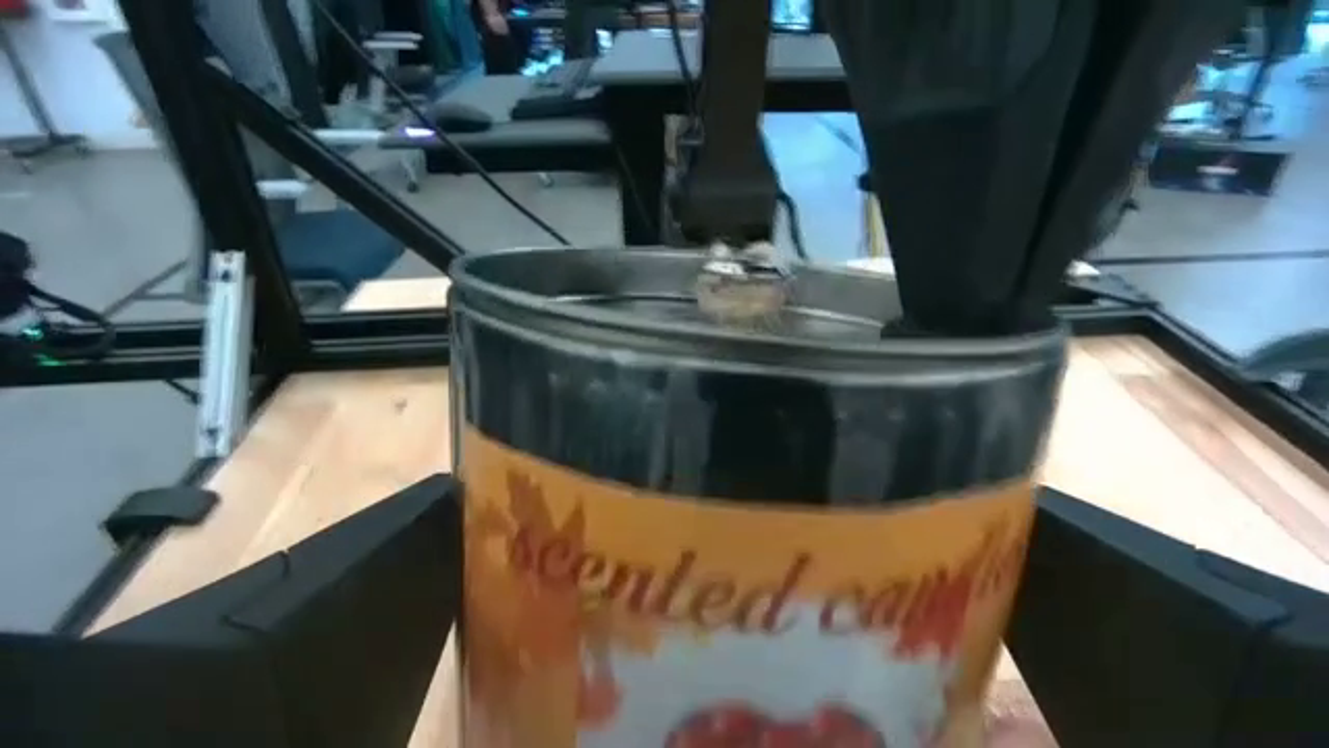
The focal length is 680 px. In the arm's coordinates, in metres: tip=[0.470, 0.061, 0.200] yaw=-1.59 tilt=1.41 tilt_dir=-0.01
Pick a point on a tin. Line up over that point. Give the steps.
Tin: at (758, 499)
Spot straight below the gripper: below the image
Gap right in the image ~ 0.000 m
Gap up in the image ~ -0.038 m, ignoring height (the point only appears above the landing spot because of the viewpoint)
Image right, in the arm's axes = (cos(yaw), sin(yaw)) = (cos(-1.59), sin(-1.59)) = (-0.019, -1.000)
Image up, in the arm's axes = (-sin(yaw), cos(yaw)) = (1.000, -0.019)
Move = gap right * image right + gap up * image up = 0.000 * (-0.019, -1.000) + (-0.038) * (1.000, -0.019) = (-0.038, 0.001) m
New position = tip + move = (0.470, 0.061) + (-0.038, 0.001) = (0.432, 0.062) m
Length of the move = sqrt((-0.038)**2 + 0.001**2) = 0.038 m
Lined up to begin with (within 0.02 m)? 0.038 >= 0.02, so no
